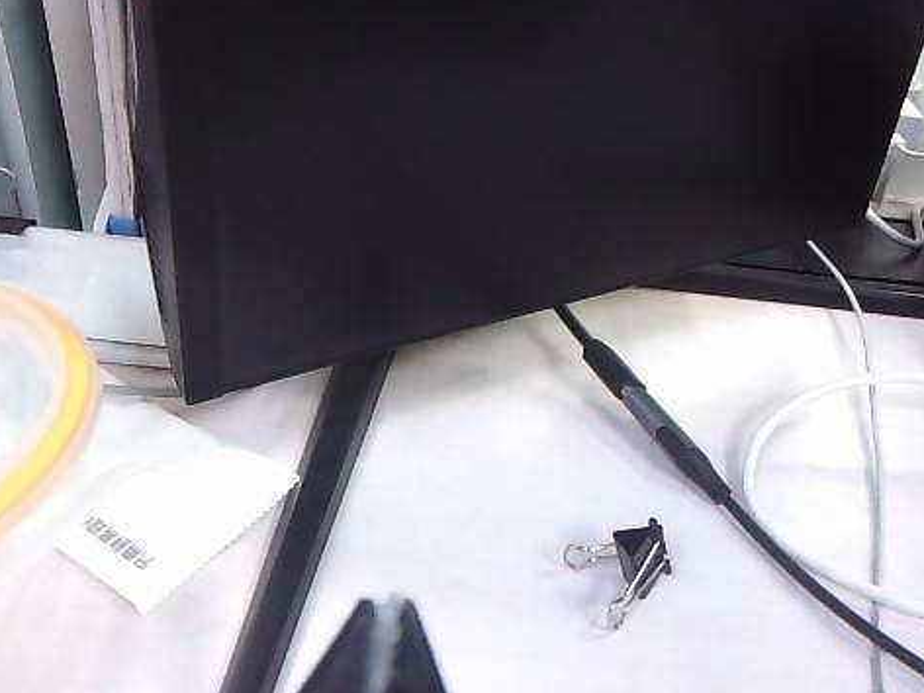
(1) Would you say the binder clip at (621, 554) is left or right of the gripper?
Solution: right
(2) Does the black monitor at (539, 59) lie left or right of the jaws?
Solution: right
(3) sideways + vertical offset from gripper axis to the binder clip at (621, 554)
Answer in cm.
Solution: right by 5.7 and down by 15.0
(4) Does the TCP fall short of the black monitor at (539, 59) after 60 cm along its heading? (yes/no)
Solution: No.
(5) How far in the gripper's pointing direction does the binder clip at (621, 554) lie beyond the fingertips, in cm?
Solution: 15.4
